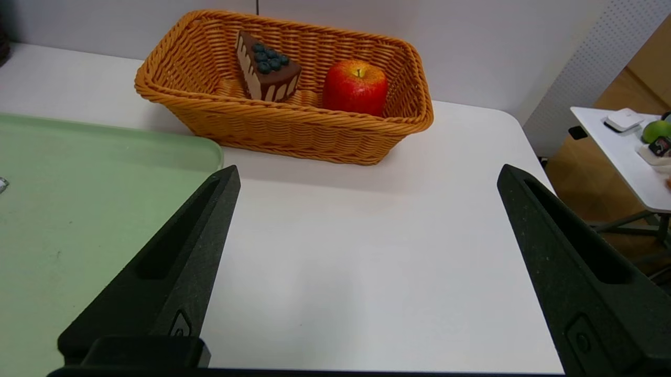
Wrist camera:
Can you tell how far pixel <397, 26> is from the camera? Measure in cm.
45.4 cm.
distance camera pixel <183, 350>
Measure in cm.
6.2 cm.
Farther one, pixel <101, 64> or pixel <442, 357>?
Pixel <101, 64>.
Let me know the depth of pixel <619, 209>. Measure in cm.
161.7 cm.
If you measured from the camera, how much farther would pixel <315, 61> be than pixel <609, 309>? Measure in cm.
39.3 cm.
Compute the norm of the vector from pixel <609, 309> to pixel <315, 61>. Measure in cm.
45.1 cm.
